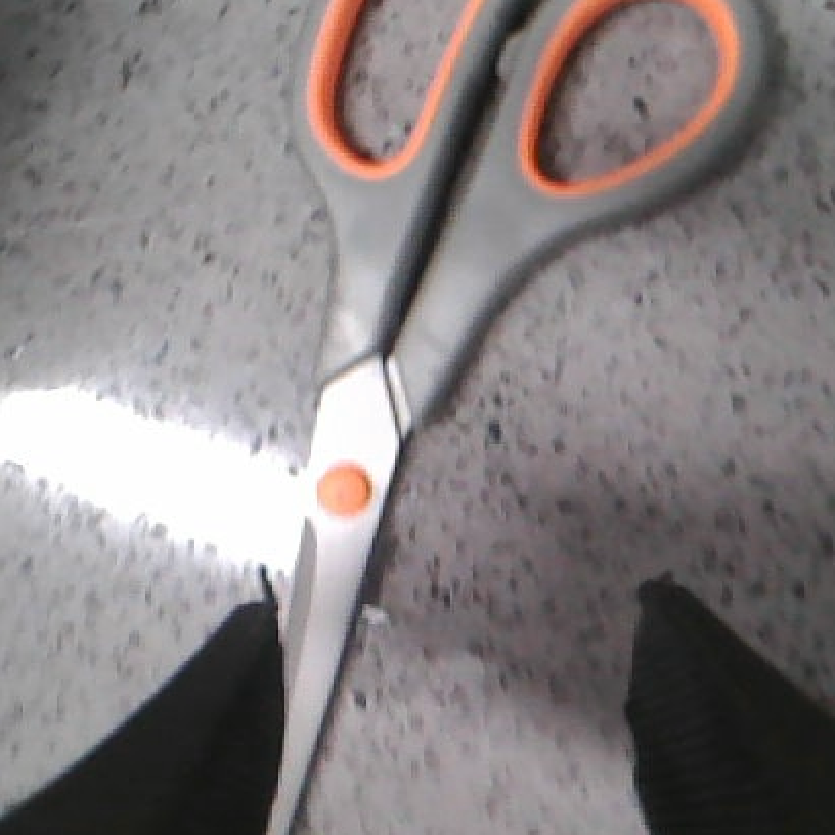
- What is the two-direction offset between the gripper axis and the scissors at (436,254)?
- 0.004 m left and 0.032 m up
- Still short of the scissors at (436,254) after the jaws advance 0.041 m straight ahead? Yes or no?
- yes
